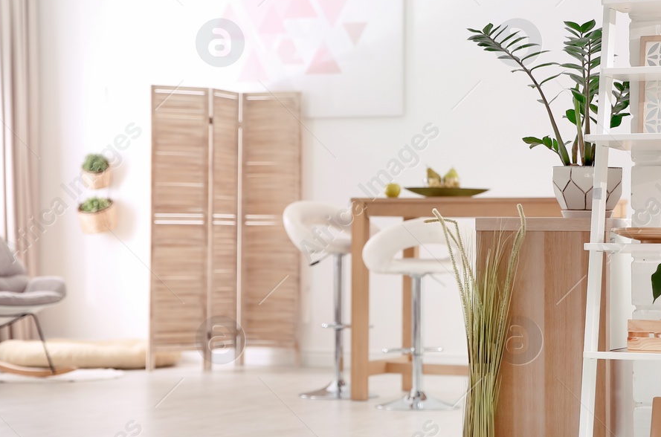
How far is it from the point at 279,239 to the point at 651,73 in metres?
4.59

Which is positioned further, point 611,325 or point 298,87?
point 298,87

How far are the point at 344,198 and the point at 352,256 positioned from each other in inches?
59.6

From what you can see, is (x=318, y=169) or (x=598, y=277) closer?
(x=598, y=277)

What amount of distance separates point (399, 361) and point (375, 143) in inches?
57.6

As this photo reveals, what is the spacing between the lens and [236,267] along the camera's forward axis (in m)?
7.66

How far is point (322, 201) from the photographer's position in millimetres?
7688

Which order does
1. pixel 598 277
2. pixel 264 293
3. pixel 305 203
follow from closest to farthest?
pixel 598 277, pixel 305 203, pixel 264 293

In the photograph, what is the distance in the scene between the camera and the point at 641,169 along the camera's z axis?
132 inches

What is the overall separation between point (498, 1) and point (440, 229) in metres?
2.16

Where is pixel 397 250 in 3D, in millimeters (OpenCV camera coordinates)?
(300, 142, 5755)

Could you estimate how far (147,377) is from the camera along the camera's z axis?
7.14 metres

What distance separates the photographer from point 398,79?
7.50m

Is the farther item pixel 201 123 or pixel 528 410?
pixel 201 123

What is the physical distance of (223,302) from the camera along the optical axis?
759 cm

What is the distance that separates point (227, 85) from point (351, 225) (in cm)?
199

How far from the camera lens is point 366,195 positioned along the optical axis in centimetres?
759

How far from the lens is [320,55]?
7.64 metres

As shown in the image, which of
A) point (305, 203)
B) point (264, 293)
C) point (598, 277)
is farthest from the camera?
point (264, 293)

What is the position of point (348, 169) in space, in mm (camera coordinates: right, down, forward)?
(106, -294, 7613)

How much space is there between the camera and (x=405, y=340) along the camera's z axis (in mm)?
6869

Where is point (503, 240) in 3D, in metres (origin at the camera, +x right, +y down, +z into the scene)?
(0.46, 0.06, 3.42)

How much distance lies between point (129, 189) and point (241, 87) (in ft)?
3.40
